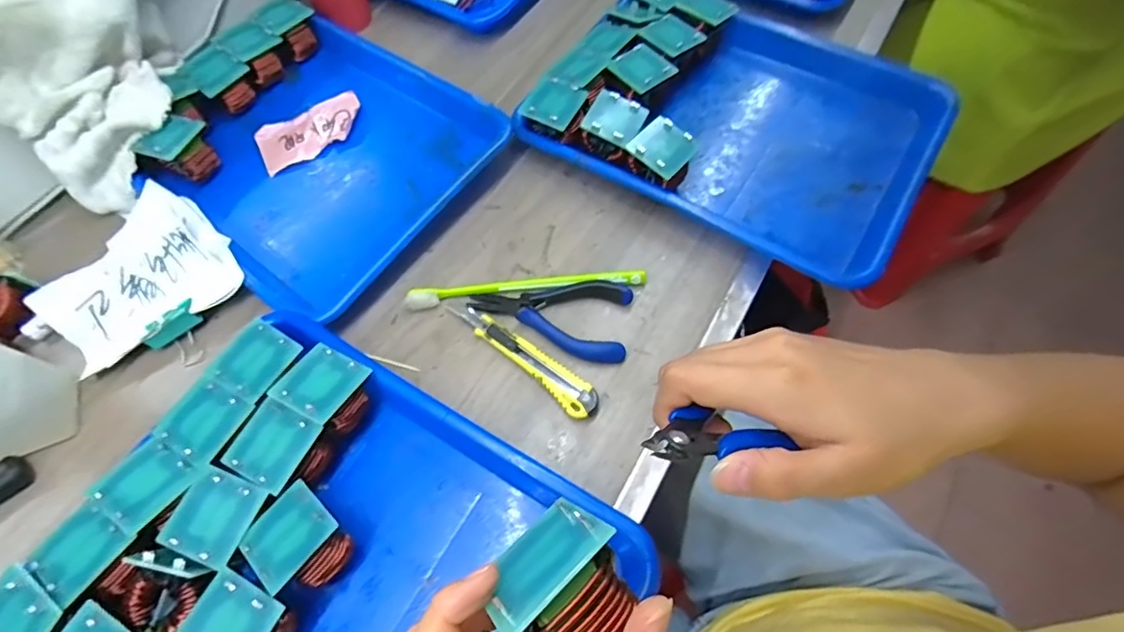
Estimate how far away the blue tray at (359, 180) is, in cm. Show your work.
Edges: (259, 299), (469, 92)
Real size parallel to the image plane ≈ 26.7 cm
Size in pixels = √((469 - 259)² + (299 - 92)²) = 295 px
Focal length ≈ 530 px
Distance from the camera = focal length · real size / size in pixels = 530 · 26.7 / 295 = 48.0 cm
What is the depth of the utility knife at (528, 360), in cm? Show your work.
Edges: (464, 307), (591, 415)
Real size parallel to the image plane ≈ 12.5 cm
Size in pixels = √((591 - 464)² + (415 - 307)²) = 167 px
Distance from the camera = focal length · real size / size in pixels = 530 · 12.5 / 167 = 39.7 cm
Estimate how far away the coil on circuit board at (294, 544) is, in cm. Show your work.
Edges: (322, 503), (253, 572)
Real size parallel to the image plane ≈ 5.9 cm
Size in pixels = √((322 - 253)² + (572 - 503)²) = 98 px
Distance from the camera = focal length · real size / size in pixels = 530 · 5.9 / 98 = 31.9 cm
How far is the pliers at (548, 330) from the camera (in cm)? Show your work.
Edges: (469, 297), (626, 357)
Real size parallel to the image plane ≈ 12.8 cm
Size in pixels = √((626 - 469)² + (357 - 297)²) = 168 px
Distance from the camera = focal length · real size / size in pixels = 530 · 12.8 / 168 = 40.4 cm
